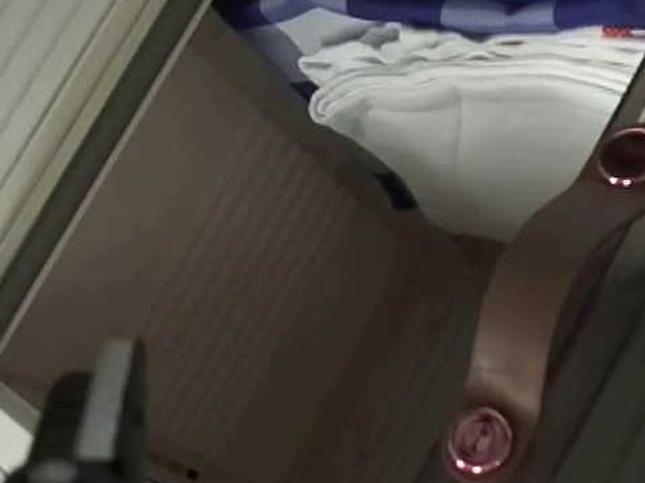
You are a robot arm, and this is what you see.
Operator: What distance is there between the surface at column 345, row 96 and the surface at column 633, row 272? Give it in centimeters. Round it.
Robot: Around 20 centimeters, point to point.
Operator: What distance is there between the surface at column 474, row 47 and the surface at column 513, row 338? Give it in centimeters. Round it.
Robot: Around 16 centimeters, point to point.
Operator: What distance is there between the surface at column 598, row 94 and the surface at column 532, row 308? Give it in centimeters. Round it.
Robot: Around 14 centimeters, point to point.
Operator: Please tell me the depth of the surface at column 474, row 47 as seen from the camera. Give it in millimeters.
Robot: About 362 millimeters from the camera.
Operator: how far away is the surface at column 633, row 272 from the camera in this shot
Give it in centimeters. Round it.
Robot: Maybe 24 centimeters.
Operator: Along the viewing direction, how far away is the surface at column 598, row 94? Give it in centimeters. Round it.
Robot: That's 35 centimeters.
